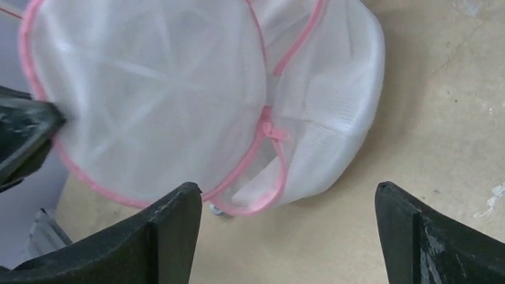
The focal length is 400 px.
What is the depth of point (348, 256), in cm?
28.2
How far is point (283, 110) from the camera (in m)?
0.263
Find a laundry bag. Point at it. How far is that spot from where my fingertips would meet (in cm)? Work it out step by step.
Where the fingertips would meet: at (287, 190), depth ≈ 15.0 cm
Laundry bag: at (211, 78), depth ≈ 24.2 cm
Ahead = object depth - fingertip depth = 24.2 - 15.0 = 9.2 cm
Right of the fingertips ≈ -4.8 cm
Down from the fingertips ≈ -5.9 cm
Straight-line distance = sqrt(ahead^2 + right^2 + down^2) = sqrt(9.2^2 + (-4.8)^2 + (-5.9)^2) = 11.9 cm
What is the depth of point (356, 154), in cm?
30.1
